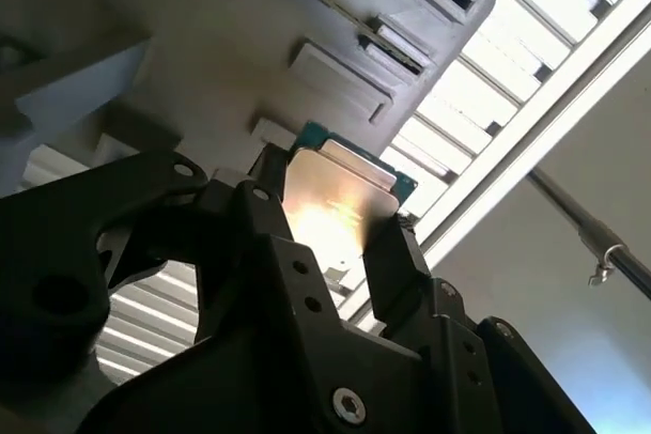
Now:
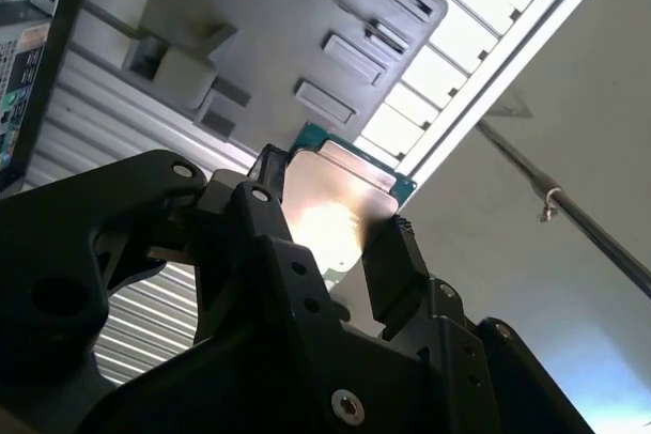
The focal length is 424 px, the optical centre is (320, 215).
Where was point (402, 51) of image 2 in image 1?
[418, 71]
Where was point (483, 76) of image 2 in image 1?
[541, 107]
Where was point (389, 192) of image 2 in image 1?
moved
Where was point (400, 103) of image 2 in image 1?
[414, 143]
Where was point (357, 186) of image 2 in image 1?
moved
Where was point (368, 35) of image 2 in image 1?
[363, 44]
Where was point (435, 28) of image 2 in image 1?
[473, 31]
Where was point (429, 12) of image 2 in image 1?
[466, 5]
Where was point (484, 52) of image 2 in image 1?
[546, 69]
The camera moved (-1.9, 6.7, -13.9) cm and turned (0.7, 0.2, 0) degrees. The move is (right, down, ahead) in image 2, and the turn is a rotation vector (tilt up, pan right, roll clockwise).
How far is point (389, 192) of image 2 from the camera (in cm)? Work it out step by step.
Same point in image 1: it moved, so can't triangulate
Depth by eye ≈ 14.3 cm
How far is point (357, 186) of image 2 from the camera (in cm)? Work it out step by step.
Same point in image 1: it moved, so can't triangulate
Depth by eye ≈ 14.1 cm
